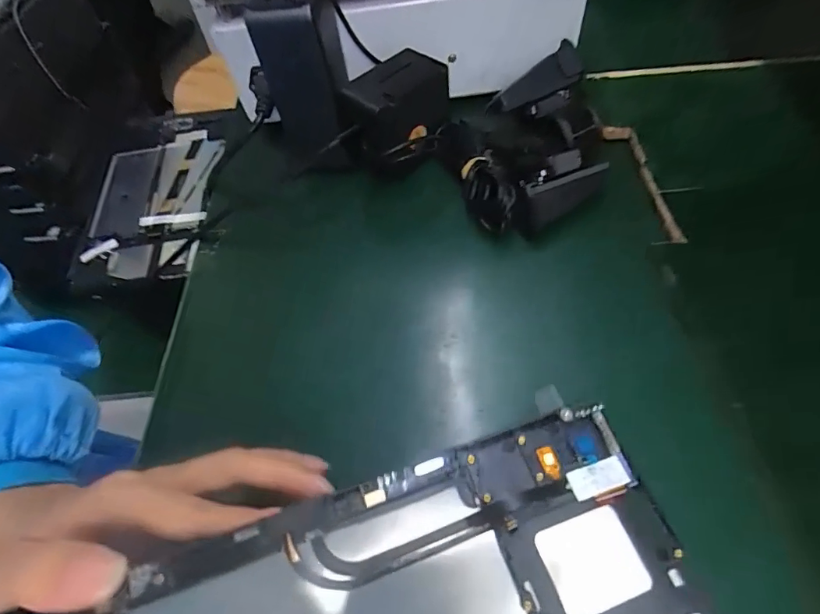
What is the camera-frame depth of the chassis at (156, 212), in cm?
49.8
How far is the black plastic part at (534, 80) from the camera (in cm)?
37.9
